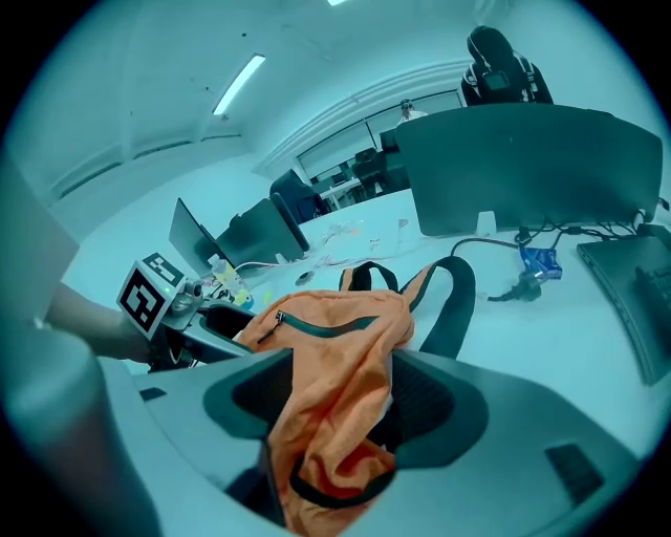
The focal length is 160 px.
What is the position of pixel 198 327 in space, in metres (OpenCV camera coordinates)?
(-0.172, 0.071, 0.153)

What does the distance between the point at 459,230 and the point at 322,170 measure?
3831 millimetres

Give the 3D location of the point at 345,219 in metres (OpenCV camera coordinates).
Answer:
(0.040, -0.253, 0.764)

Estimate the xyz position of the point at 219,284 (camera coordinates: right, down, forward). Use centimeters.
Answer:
(-75.5, 9.2, 87.5)

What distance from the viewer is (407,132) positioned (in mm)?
213

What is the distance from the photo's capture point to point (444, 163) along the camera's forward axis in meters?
0.221

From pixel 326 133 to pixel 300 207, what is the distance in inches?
105.16

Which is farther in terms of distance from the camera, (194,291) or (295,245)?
(295,245)

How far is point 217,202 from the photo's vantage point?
2.383 metres

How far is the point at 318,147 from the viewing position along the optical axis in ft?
9.785

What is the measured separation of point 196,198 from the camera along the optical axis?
6.826ft

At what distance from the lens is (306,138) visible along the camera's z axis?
259.4cm

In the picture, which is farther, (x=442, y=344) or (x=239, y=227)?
(x=239, y=227)

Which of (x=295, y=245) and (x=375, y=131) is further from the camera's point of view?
(x=375, y=131)

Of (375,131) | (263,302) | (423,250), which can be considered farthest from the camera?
(375,131)

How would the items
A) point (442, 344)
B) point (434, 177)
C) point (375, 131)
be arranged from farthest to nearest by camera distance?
point (375, 131) → point (434, 177) → point (442, 344)

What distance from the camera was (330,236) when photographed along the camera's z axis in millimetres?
614

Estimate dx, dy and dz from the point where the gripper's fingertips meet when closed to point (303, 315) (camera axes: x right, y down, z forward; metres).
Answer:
(-0.040, 0.008, 0.103)

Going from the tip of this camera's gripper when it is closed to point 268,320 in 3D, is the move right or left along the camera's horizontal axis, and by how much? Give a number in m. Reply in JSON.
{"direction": "left", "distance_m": 0.089}

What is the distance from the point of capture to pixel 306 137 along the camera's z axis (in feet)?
8.421

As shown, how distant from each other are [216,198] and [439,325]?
11.554 ft

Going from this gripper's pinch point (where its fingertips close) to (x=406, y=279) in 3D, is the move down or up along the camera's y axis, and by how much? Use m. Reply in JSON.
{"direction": "up", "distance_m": 0.036}

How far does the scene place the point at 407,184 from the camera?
1.068m

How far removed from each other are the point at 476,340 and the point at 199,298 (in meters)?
0.378

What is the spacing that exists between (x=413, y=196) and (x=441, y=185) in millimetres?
61

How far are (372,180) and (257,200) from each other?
2.422 m

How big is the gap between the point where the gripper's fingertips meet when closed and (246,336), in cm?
14.5
